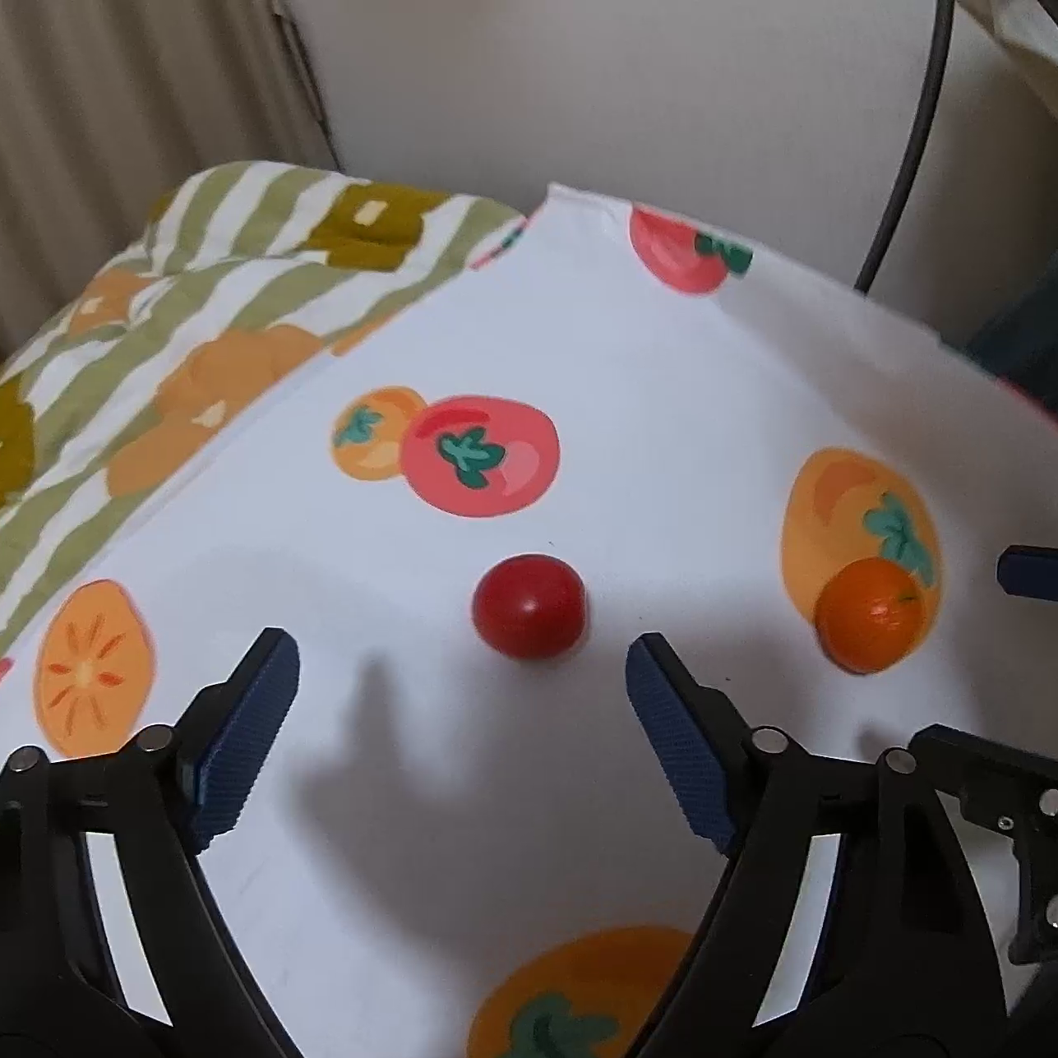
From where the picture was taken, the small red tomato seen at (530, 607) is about 14 centimeters away.
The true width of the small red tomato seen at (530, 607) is 3 centimeters.
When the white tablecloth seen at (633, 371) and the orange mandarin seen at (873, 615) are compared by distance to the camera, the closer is the orange mandarin.
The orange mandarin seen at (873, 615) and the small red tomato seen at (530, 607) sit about 11 centimeters from each other.
